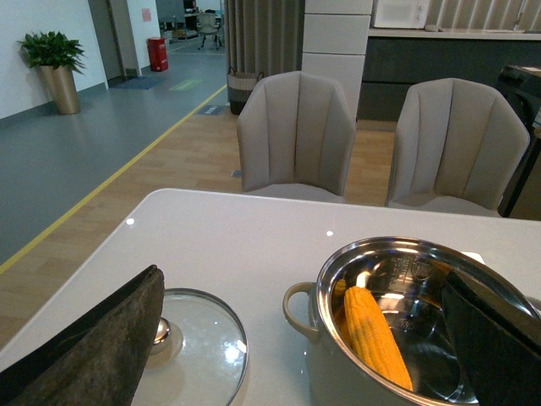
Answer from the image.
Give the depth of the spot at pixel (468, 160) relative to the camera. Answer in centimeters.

137.4 cm.

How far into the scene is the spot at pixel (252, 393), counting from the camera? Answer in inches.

16.7 in.

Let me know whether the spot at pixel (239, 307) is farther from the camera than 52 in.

No.

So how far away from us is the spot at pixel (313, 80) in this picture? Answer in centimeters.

133.2 cm.

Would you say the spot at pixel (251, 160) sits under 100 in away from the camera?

Yes.

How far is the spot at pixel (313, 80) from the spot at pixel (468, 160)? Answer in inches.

28.1 in.

